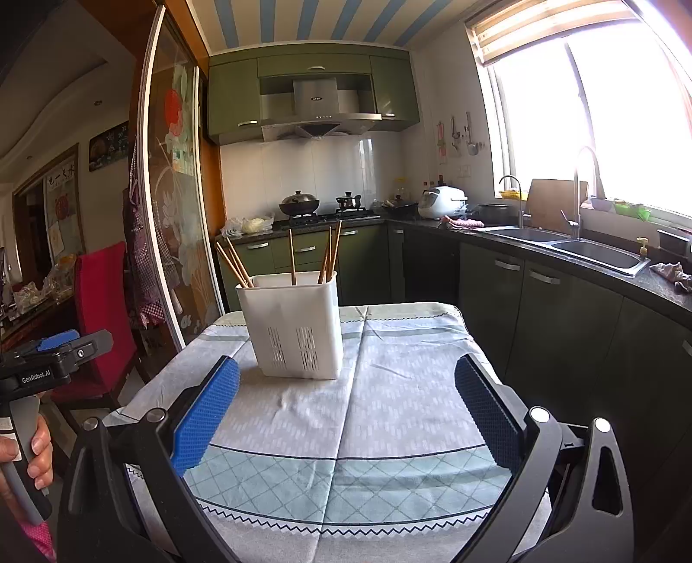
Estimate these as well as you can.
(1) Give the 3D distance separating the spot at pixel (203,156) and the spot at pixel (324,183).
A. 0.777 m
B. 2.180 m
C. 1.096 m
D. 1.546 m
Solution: C
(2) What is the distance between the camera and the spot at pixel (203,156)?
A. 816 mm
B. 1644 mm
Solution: B
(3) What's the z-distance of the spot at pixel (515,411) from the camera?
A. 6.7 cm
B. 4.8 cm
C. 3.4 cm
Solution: A
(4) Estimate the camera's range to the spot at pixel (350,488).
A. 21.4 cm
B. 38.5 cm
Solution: A
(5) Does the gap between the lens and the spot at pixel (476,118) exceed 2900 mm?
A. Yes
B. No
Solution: B
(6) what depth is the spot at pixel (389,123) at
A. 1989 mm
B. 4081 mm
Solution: A
